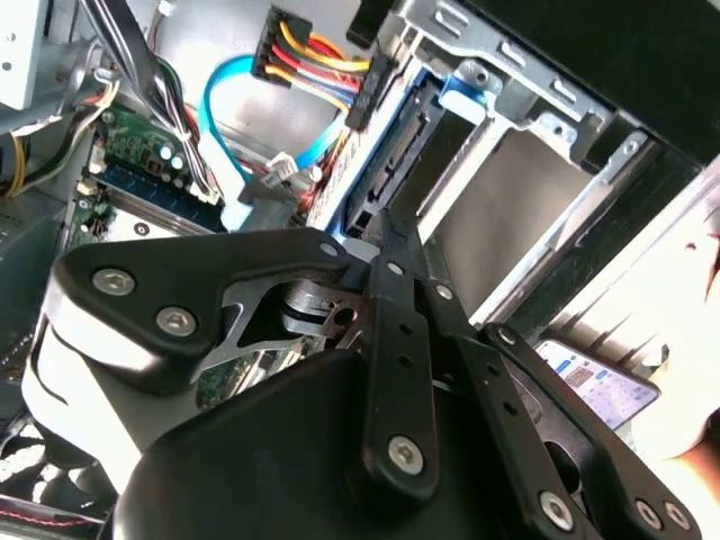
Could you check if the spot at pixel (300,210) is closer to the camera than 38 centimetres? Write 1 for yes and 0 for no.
1
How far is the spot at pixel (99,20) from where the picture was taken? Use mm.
180 millimetres
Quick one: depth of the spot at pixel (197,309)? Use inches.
3.0 inches
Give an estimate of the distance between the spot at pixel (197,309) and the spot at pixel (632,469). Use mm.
90 millimetres
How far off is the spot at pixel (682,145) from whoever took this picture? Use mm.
149 millimetres
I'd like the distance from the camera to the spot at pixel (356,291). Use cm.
11.5 centimetres
